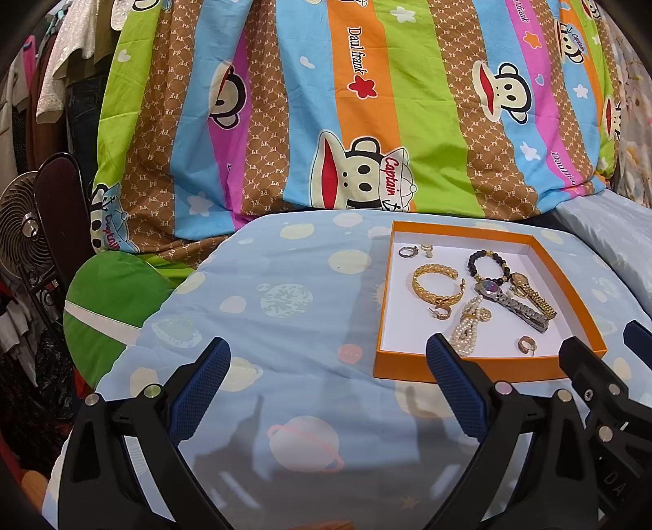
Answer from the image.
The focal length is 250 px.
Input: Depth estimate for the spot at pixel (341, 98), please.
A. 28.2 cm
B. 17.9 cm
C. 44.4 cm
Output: C
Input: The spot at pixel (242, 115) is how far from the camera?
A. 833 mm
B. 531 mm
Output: B
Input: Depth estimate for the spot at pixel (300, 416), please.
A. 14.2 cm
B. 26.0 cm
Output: A
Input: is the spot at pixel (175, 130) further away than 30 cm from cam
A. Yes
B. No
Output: A
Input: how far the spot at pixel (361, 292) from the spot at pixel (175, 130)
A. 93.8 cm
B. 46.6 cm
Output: B
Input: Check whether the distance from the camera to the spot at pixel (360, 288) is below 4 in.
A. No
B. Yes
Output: A
